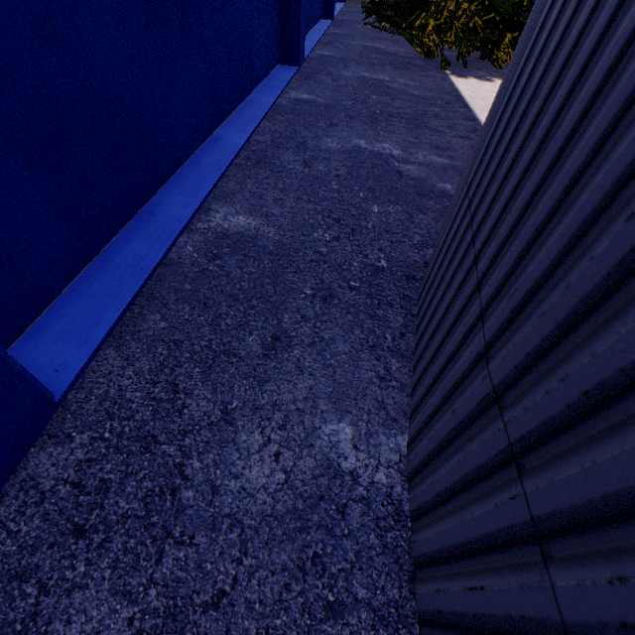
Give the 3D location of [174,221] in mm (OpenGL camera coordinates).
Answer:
(-1400, 935, -3100)

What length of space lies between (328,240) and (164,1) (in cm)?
279

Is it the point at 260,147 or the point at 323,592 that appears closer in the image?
the point at 323,592

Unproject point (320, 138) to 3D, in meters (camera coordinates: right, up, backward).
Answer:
(0.05, 2.81, -4.98)

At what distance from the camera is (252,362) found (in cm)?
217

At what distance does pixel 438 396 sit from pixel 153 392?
166 cm

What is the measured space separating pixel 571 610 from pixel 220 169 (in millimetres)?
4412

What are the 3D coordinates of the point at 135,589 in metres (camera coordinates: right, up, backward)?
(-0.78, -1.17, -1.37)

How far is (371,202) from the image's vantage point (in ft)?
12.3

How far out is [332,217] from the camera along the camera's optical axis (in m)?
3.47

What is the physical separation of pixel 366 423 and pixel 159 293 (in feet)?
6.10

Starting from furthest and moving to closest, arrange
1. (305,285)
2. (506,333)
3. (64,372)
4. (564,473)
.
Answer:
(305,285) → (64,372) → (506,333) → (564,473)

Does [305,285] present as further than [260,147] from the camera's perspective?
No

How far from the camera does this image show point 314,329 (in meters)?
2.40

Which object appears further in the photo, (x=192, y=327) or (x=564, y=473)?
(x=192, y=327)

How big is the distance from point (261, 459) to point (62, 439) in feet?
3.60

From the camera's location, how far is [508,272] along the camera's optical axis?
3.69 feet

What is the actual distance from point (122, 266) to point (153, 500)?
187 cm

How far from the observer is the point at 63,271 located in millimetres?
2355

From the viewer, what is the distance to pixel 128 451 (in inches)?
68.0

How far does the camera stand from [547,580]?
72 centimetres

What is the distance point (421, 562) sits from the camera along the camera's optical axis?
1421 millimetres

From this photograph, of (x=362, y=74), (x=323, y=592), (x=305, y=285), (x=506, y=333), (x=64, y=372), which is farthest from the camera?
(x=362, y=74)
